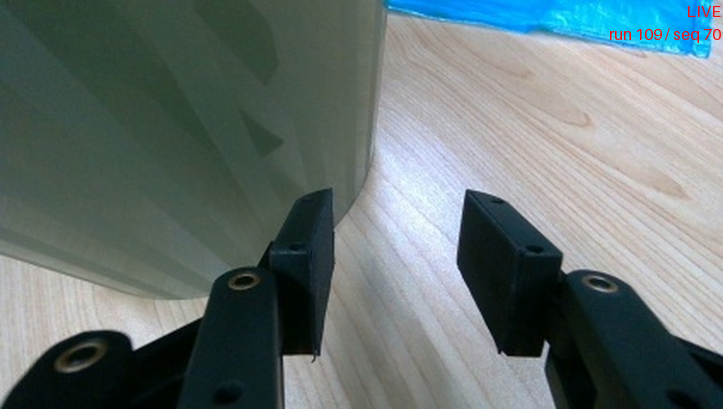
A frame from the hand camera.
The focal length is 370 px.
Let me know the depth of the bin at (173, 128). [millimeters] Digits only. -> 81
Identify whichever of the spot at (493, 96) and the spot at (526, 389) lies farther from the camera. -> spot at (493, 96)
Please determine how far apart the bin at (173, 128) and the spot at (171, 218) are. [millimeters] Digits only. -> 33
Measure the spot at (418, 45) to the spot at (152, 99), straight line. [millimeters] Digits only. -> 181
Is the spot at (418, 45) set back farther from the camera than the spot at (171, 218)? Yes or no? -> Yes.
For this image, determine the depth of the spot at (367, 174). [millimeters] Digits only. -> 174
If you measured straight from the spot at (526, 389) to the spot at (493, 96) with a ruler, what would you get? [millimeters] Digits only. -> 140
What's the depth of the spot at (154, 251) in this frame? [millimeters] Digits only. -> 114
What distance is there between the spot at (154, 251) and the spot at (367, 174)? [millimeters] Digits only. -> 95
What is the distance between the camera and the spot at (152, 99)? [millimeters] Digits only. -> 73
